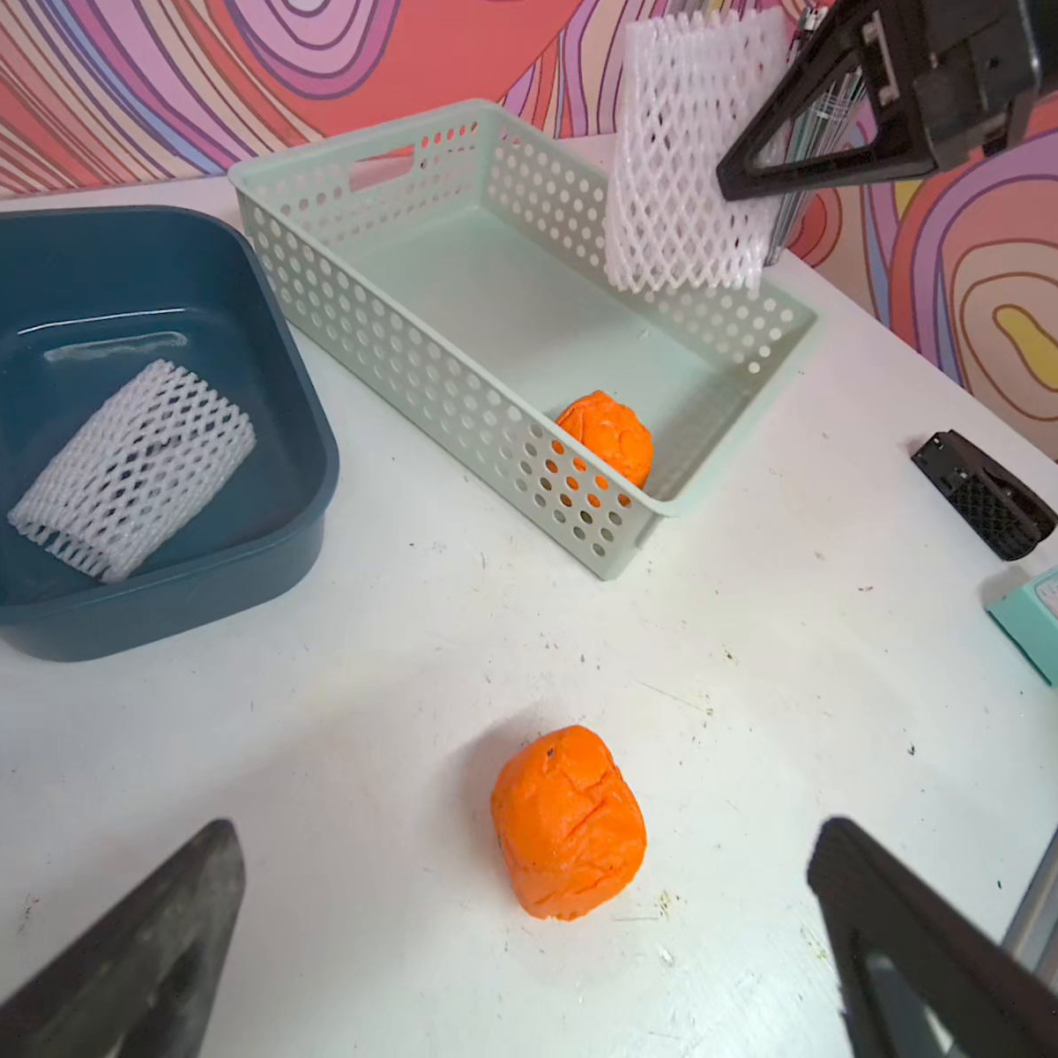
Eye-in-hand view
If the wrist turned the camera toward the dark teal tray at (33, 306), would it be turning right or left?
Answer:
left
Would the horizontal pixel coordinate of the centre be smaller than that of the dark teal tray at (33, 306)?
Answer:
no
